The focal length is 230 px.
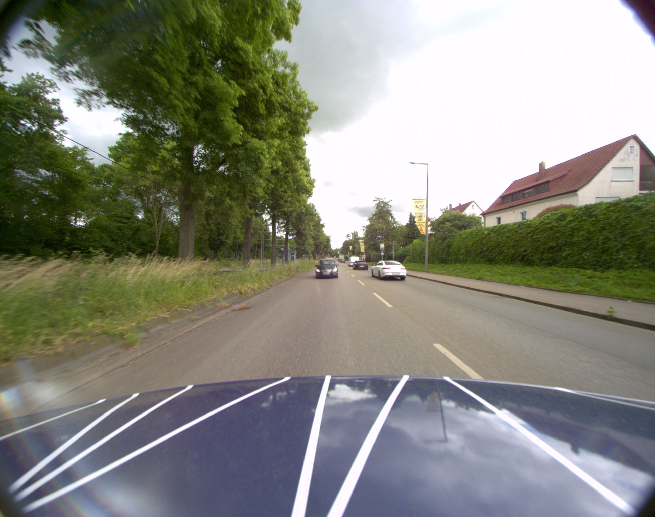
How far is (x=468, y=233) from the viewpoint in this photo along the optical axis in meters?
19.5

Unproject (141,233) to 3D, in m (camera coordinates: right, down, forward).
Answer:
(-21.74, -3.24, 26.66)

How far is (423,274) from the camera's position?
21641 mm

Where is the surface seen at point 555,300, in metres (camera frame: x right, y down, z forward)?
(8.20, 1.42, 8.32)

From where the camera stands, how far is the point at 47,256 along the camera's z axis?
17706 mm

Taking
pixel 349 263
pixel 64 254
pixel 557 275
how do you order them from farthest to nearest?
pixel 349 263
pixel 64 254
pixel 557 275

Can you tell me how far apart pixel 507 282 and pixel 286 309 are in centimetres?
1231

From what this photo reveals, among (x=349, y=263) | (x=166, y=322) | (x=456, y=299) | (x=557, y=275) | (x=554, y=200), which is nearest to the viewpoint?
(x=166, y=322)

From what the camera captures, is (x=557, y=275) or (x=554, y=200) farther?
(x=554, y=200)

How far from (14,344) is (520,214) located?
37.0 meters

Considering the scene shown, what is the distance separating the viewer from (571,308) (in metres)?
6.98

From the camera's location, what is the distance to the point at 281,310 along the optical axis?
7556 mm

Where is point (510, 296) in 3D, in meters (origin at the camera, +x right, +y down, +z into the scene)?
(7.24, 1.43, 9.17)

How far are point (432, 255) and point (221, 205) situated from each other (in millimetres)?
23159

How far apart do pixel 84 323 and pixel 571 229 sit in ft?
57.9

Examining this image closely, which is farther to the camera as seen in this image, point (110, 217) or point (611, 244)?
point (110, 217)

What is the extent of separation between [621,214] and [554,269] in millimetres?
3613

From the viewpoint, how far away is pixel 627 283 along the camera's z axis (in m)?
8.08

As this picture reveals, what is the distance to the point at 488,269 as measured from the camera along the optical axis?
16100 mm

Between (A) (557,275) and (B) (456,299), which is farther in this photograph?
(A) (557,275)

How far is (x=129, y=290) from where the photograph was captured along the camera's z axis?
5352 mm

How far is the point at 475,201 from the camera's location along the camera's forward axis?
43.4m

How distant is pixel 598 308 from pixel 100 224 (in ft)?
103
